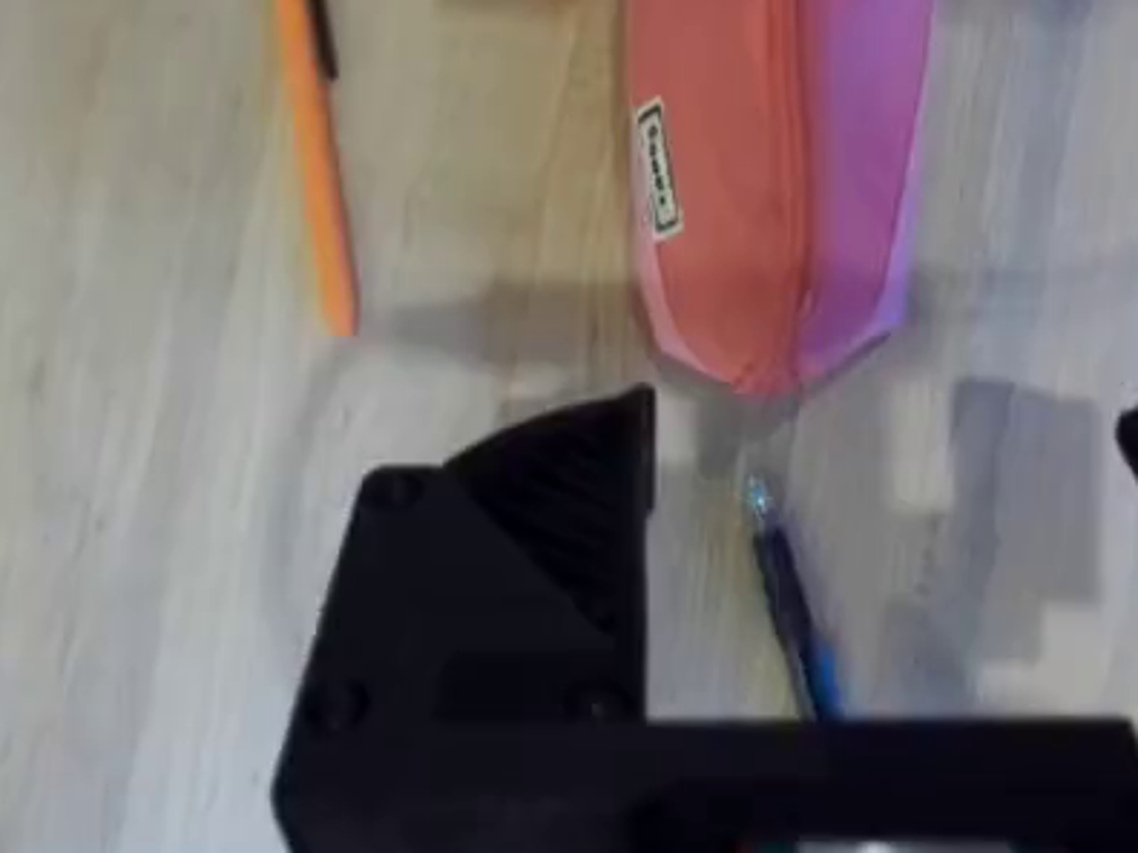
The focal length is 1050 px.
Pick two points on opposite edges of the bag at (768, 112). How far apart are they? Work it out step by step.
Physical size ~ 7.8 cm
Edges: (633, 112), (915, 112)
Apparent size = 915 - 633 = 282 px
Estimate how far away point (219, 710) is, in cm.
32.3
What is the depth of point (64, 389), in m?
0.33
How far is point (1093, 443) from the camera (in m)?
0.33
